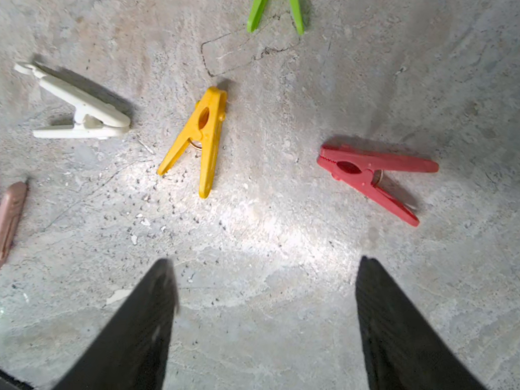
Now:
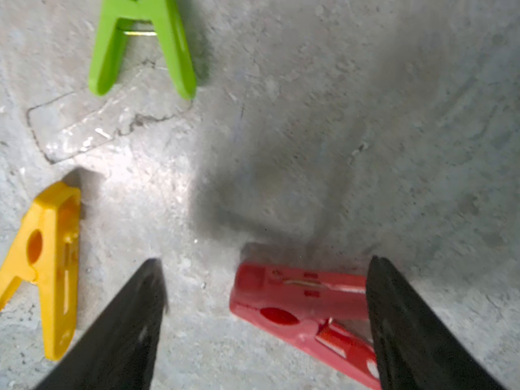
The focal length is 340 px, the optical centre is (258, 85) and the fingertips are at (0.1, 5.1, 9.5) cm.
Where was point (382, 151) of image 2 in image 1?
[415, 72]
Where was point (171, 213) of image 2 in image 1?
[281, 110]
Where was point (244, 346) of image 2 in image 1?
[320, 206]
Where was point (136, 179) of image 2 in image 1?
[262, 87]
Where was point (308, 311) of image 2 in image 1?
[367, 164]
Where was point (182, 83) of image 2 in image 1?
[299, 22]
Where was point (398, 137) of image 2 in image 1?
[425, 63]
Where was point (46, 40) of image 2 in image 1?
[219, 3]
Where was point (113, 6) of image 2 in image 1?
out of view
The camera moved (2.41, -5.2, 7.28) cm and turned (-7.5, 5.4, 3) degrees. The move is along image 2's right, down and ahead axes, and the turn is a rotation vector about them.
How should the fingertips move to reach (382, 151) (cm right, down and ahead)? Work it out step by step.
In image 1: (415, 72)
Lens distortion: small
With the camera's turn undone = (415, 72) rotated by (7.5, -5.4, -3) degrees = (378, 21)
Disparity in y = 21 - 151 = -130 px
Pixels from centre = 21 - 85 = -64 px
Depth = (focal length * move down - pixels from centre * move ahead) / disparity = (340 * (-5.2) - (-64) * 7.28) / (-130) = (-1768 - (-465.92)) / (-130) = -1302.08 / (-130) = 10.0 cm
Right of the camera = (x - centre x) * depth / focal length = (382 - 258) * 10.0 / 340 = 3.6 cm
Down from the camera = (y - centre y) * depth / focal length = (151 - 85) * 10.0 / 340 = 1.9 cm
Offset = (right, down, depth) - fingertips = (3.6, 1.9, 10.0) - (0.1, 5.1, 9.5) = (3.5, -3.2, 0.5) cm
Would closing now pinch that exact spot? no
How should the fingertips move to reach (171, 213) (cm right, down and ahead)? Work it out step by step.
In image 1: (281, 110)
Lens distortion: small
With the camera's turn undone = (281, 110) rotated by (7.5, -5.4, -3) degrees = (249, 65)
Disparity in y = 65 - 213 = -148 px
Pixels from centre = 65 - 85 = -20 px
Depth = (focal length * move down - pixels from centre * move ahead) / disparity = (340 * (-5.2) - (-20) * 7.28) / (-148) = (-1768 - (-145.6)) / (-148) = -1622.4 / (-148) = 11.0 cm
Right of the camera ~ -2.8 cm
Down from the camera ~ 3.8 cm
Offset = (right, down, depth) - fingertips = (-2.8, 3.8, 11.0) - (0.1, 5.1, 9.5) = (-2.9, -1.3, 1.5) cm
Would closing now pinch that exact spot? no
